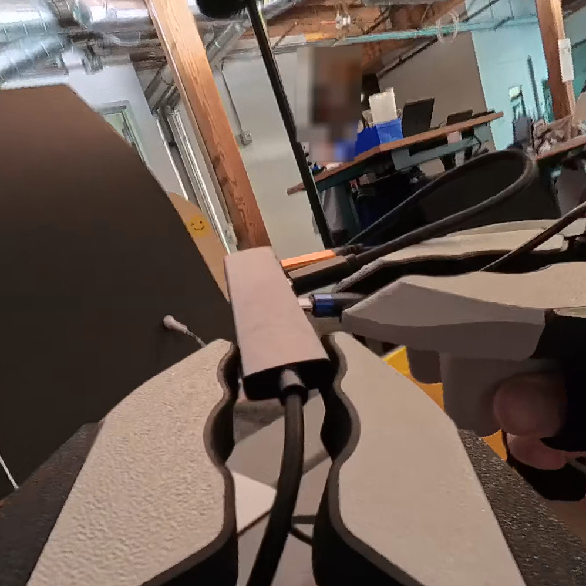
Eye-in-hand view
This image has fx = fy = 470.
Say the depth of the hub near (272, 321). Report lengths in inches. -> roughly 5.2 in
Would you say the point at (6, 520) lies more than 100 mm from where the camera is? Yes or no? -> no
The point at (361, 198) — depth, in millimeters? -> roughly 3360 mm
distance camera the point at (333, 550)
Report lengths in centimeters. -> roughly 6.6 cm
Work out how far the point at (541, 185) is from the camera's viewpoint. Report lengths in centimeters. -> roughly 163.3 cm
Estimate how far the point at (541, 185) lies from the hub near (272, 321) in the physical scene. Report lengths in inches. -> roughly 68.3 in
